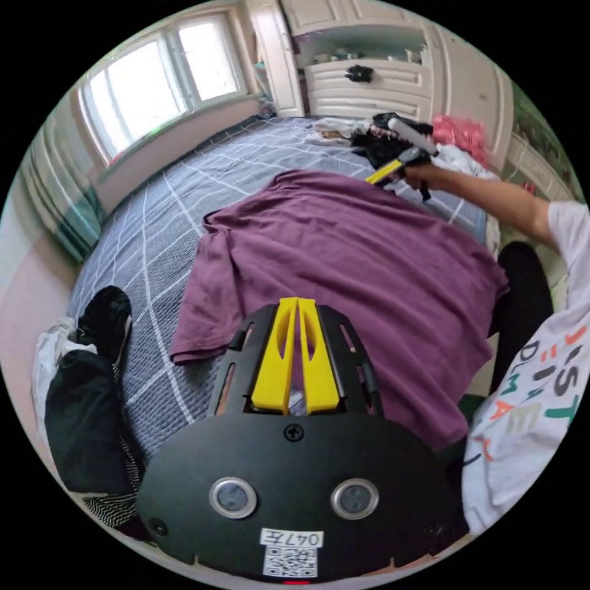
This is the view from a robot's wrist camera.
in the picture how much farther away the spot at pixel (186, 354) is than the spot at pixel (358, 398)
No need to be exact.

approx. 16 centimeters

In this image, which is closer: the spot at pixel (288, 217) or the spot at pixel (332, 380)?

the spot at pixel (332, 380)

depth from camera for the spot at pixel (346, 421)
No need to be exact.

approx. 5 centimeters

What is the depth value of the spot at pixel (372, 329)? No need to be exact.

approx. 22 centimeters

